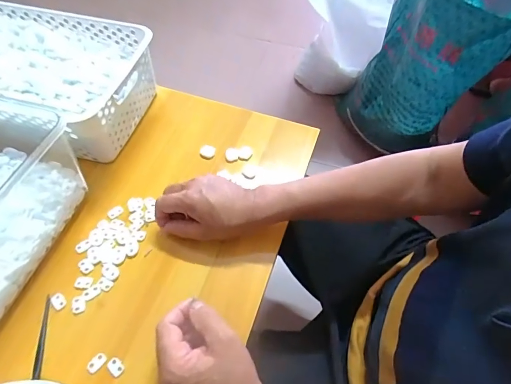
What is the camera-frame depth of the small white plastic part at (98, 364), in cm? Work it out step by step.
Opposite edges: (105, 354), (88, 371)
Actual size across the view ~ 2.7 cm
Apparent size = sqrt((105 - 88)**2 + (371 - 354)**2) = 24 px
Focal length ~ 350 px
Distance = focal length * actual size / apparent size = 350 * 2.7 / 24 = 39.4 cm
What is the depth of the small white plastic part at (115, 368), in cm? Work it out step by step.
Opposite edges: (110, 359), (121, 374)
Actual size across the view ~ 2.1 cm
Apparent size = sqrt((121 - 110)**2 + (374 - 359)**2) = 19 px
Distance = focal length * actual size / apparent size = 350 * 2.1 / 19 = 38.7 cm
